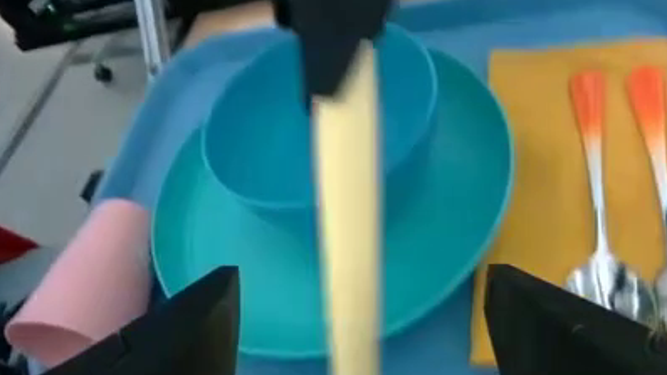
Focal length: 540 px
Q1. Is the pink cup near column 91, row 296 on the left or right of the gripper as seen in the photo?
A1. Going by the photo, left.

Q2. on the wrist cam picture how far up or down is the pink cup near column 91, row 296 from where the fingers aim
Measure in m.
A2. A correction of 0.122 m down.

Q3. How far does the hand need to go straight ahead to be even with the pink cup near column 91, row 296 (m)?
A3. 0.195 m ahead.

Q4. What advance is still needed to bring the fingertips level with the yellow napkin near column 546, row 241 (m)?
A4. About 0.179 m along the axis.

